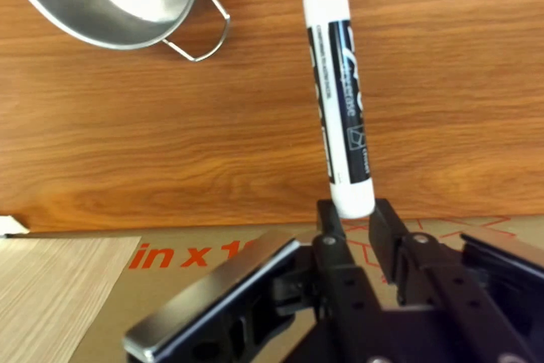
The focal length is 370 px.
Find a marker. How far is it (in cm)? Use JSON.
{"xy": [341, 150], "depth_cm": 15.4}
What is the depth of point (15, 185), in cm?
31.8
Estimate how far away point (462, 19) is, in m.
0.243
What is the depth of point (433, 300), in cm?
9.7
